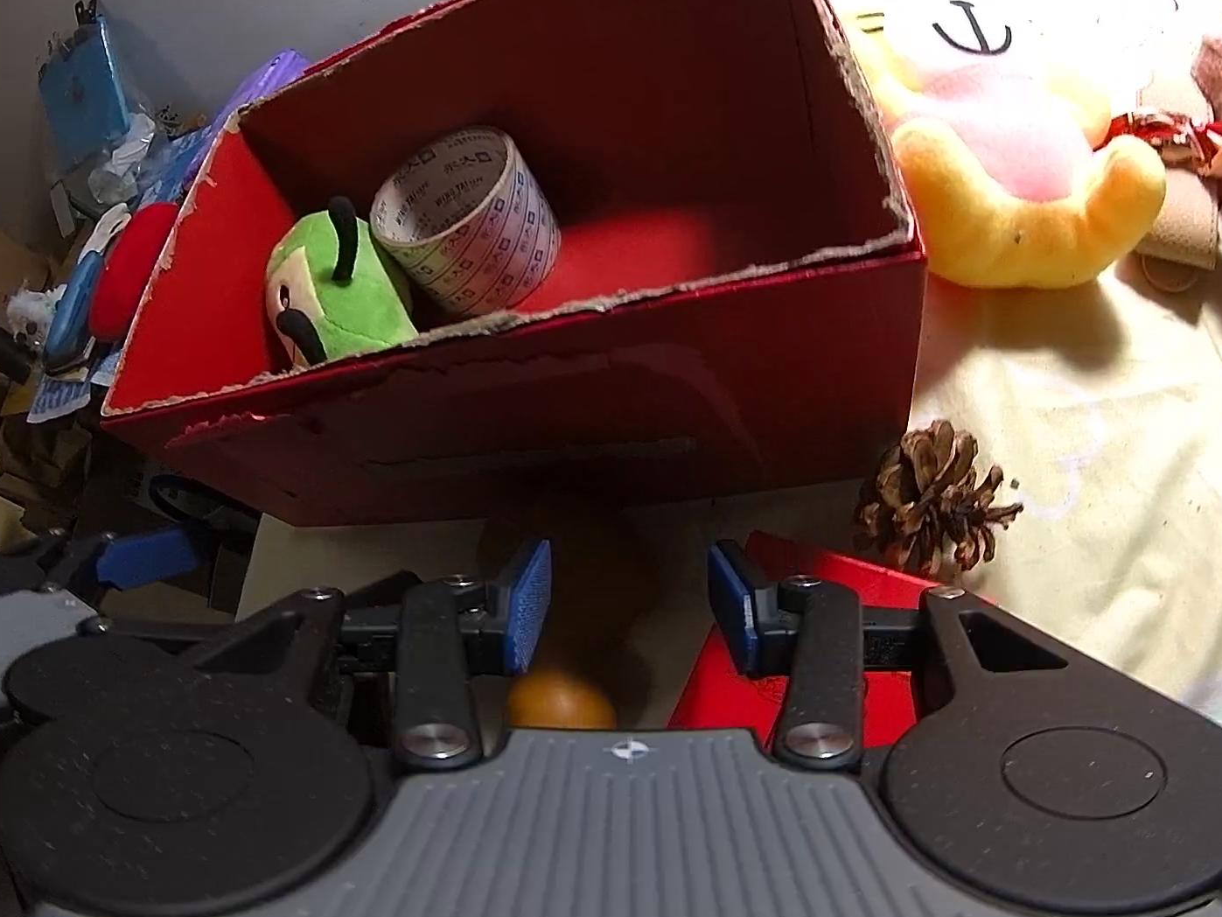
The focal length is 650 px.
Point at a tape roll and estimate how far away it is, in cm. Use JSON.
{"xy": [470, 221], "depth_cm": 26.0}
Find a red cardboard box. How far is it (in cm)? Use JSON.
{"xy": [633, 427], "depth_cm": 18.7}
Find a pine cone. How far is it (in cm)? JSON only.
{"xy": [936, 500], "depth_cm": 17.2}
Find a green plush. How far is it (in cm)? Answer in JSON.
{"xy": [340, 297], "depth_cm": 25.6}
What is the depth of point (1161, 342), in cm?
19.9
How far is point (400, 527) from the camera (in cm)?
27.7
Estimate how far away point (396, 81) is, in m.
0.266
